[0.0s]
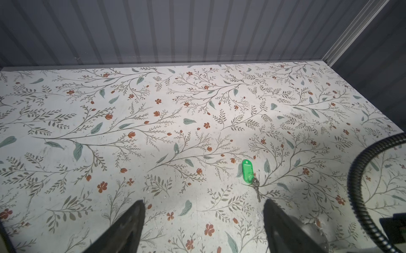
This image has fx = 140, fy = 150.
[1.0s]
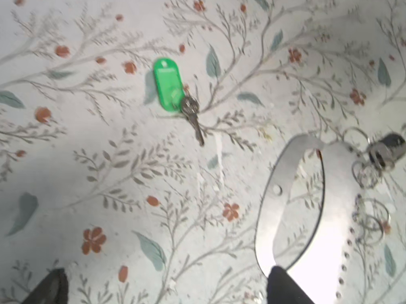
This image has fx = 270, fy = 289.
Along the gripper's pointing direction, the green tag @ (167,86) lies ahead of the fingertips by 16.0 centimetres.
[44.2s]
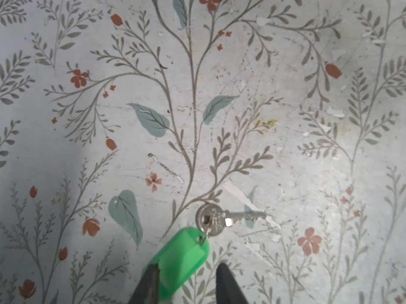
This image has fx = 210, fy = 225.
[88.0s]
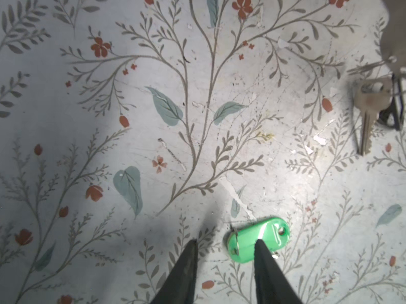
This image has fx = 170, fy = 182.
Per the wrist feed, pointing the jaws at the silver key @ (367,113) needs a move up.
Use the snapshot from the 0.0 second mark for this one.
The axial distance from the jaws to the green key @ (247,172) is 16.4 centimetres.
